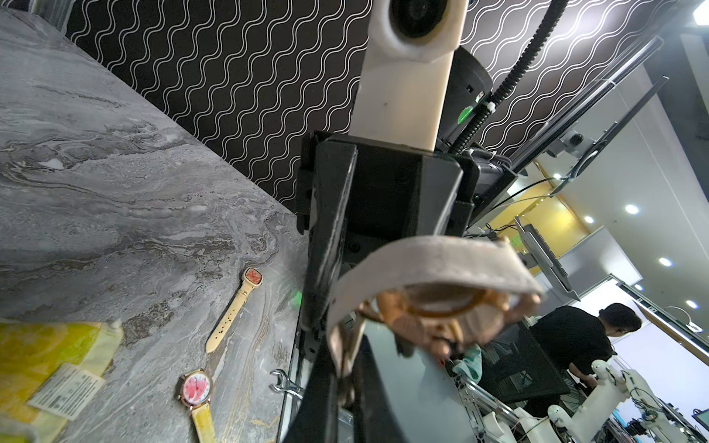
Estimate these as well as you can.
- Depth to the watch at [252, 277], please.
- about 42.2 cm
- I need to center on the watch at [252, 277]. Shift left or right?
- left
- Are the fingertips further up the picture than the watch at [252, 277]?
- no
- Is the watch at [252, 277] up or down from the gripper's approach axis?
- down
